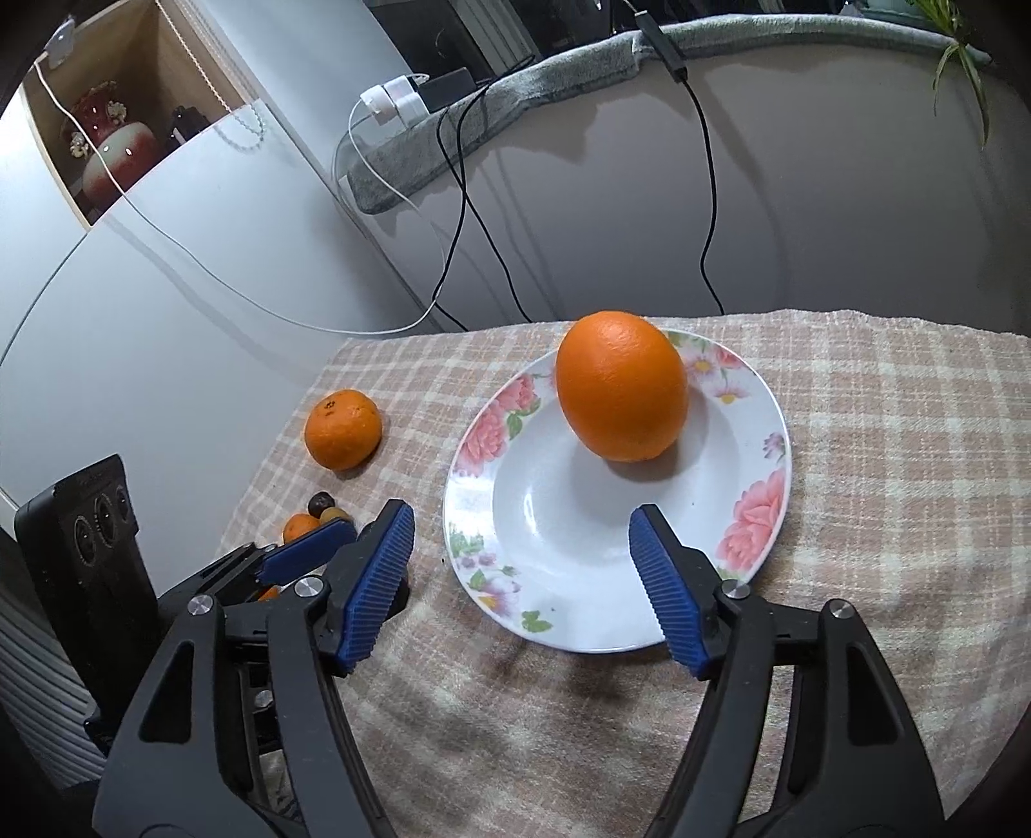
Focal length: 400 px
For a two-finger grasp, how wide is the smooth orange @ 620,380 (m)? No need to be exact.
0.06 m
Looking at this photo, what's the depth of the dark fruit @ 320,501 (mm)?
303 mm
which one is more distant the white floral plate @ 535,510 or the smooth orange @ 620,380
the white floral plate
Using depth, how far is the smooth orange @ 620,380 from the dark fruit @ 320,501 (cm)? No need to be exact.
27 cm
